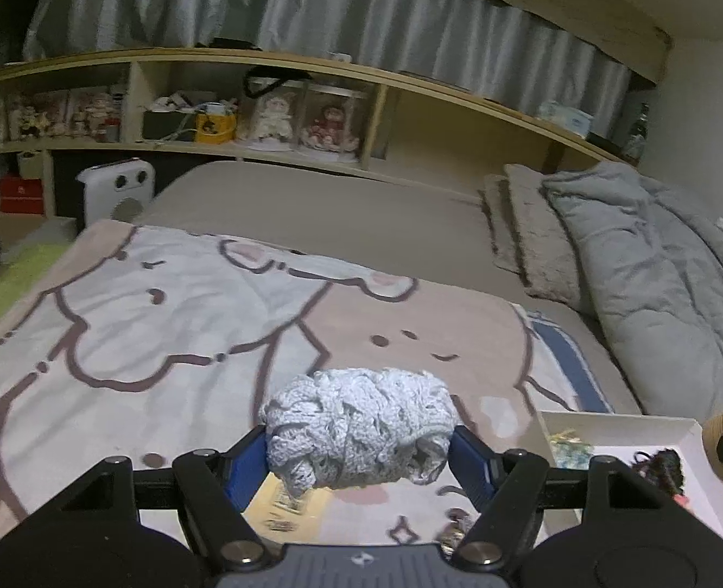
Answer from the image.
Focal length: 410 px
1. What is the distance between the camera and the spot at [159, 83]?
103.4 cm
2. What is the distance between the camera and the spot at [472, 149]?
126.9 cm
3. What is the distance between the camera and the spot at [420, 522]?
28.7 cm
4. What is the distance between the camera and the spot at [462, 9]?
108.1 cm
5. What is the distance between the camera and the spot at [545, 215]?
83.0 cm
